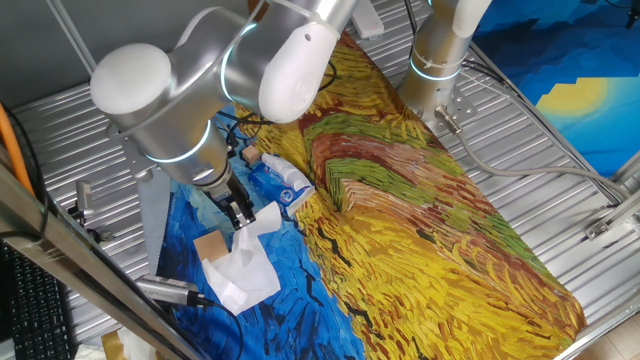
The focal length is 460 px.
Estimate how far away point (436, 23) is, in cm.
98.7
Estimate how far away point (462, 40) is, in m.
1.002
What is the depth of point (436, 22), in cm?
98.5
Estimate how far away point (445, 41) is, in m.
1.003
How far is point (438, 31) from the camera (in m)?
0.994
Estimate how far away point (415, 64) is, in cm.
111.3
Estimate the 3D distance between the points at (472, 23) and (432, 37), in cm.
8.9
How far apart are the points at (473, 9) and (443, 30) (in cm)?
8.4
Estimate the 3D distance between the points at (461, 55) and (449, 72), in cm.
5.0
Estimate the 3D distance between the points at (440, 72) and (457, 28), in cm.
13.5
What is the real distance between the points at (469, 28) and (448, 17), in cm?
5.9
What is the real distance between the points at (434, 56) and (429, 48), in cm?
2.2
